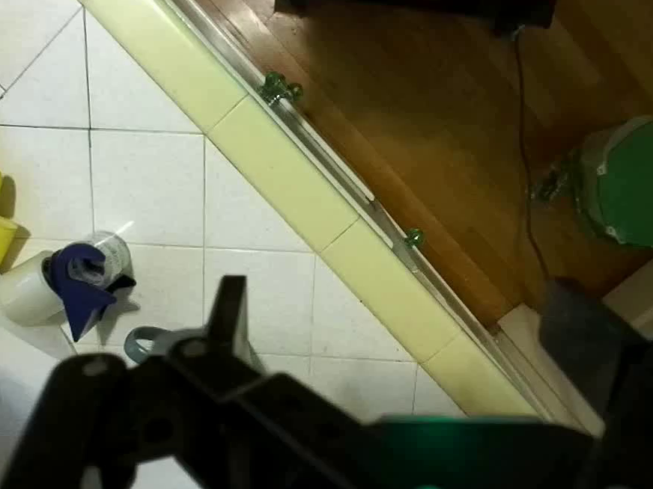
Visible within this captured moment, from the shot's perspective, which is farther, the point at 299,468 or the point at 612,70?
the point at 612,70

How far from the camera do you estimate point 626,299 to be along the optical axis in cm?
149.1

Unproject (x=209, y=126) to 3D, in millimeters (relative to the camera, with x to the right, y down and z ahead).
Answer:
(-109, -110, 504)

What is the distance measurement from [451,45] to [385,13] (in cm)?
19.4

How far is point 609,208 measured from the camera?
131.8cm

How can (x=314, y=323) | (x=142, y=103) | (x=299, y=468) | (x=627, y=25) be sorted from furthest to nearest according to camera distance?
(x=627, y=25)
(x=314, y=323)
(x=142, y=103)
(x=299, y=468)

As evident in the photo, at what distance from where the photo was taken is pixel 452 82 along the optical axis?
1.49 meters

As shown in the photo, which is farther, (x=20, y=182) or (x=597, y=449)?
(x=20, y=182)

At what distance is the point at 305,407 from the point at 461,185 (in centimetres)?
152.1

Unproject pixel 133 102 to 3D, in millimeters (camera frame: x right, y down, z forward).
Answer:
(-181, -134, 504)

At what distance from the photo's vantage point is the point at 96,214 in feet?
1.74

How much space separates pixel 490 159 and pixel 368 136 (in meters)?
0.34

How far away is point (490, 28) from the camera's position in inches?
57.25

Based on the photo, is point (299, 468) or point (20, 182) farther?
point (20, 182)

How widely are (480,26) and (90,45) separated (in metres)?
1.21

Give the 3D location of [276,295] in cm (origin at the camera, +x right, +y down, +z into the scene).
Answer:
(-5.1, 5.2, 55.3)

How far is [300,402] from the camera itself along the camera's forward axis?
92mm

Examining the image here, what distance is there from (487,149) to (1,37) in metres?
1.28

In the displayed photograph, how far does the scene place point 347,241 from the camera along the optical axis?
20.80 inches

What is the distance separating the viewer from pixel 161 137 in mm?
513

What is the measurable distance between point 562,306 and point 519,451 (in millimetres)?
72

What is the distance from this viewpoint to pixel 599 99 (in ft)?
4.90

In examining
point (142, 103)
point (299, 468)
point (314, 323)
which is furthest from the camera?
point (314, 323)
